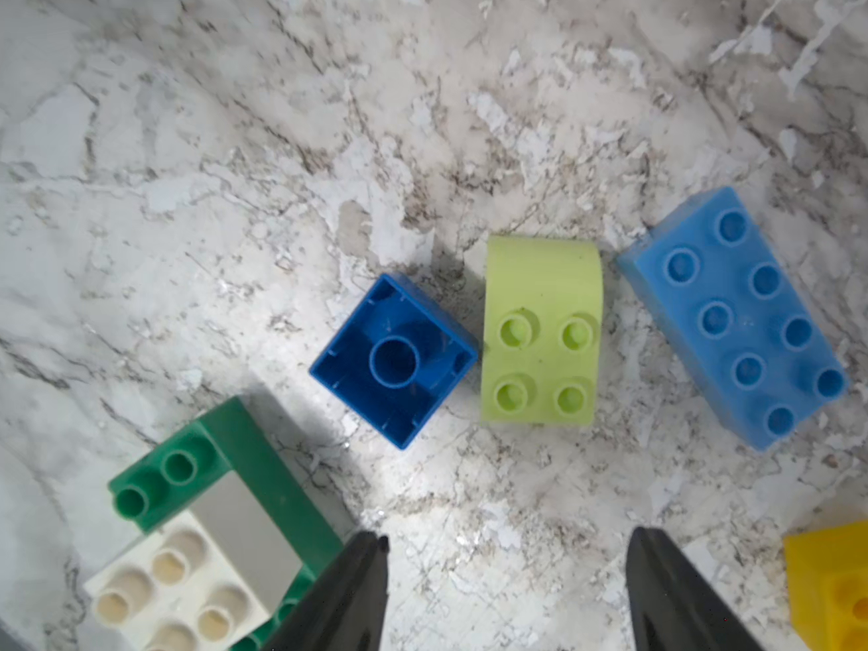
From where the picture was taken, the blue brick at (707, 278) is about 12.0 centimeters away.
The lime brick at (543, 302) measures 3.0 centimeters across.
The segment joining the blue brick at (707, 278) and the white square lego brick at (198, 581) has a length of 14.5 centimeters.
